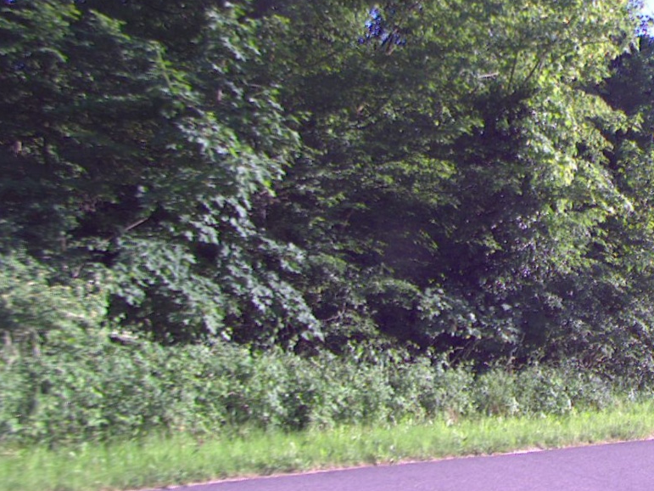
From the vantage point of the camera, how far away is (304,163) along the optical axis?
38.5 feet

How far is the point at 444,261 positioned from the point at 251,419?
5.68 metres

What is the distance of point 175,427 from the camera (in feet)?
28.2

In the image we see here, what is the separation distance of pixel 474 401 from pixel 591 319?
9.84 ft

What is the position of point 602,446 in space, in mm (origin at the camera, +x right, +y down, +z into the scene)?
(3352, 2336, 9756)

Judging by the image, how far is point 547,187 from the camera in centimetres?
1269

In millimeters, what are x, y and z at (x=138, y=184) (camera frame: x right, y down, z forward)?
(-2239, -682, 11008)

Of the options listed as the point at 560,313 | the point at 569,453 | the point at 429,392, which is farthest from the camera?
the point at 560,313

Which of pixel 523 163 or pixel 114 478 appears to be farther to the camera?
pixel 523 163

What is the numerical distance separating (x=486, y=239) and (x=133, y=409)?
5886 millimetres

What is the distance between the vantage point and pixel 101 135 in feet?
36.9

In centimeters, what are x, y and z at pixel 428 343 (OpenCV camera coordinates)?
(168, 155, 1384)

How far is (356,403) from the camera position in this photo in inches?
400

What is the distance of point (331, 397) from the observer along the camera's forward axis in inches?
386

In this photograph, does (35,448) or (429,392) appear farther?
(429,392)

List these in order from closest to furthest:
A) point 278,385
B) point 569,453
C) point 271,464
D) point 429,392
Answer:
point 271,464
point 569,453
point 278,385
point 429,392

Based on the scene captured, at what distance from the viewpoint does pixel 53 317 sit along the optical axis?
8.70 meters

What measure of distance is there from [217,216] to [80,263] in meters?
2.08

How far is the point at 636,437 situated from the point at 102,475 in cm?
677

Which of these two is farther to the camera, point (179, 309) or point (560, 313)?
point (560, 313)

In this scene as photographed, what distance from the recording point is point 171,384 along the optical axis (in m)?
9.25

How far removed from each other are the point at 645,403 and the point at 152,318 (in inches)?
299

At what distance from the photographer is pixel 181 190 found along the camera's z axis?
1075 cm
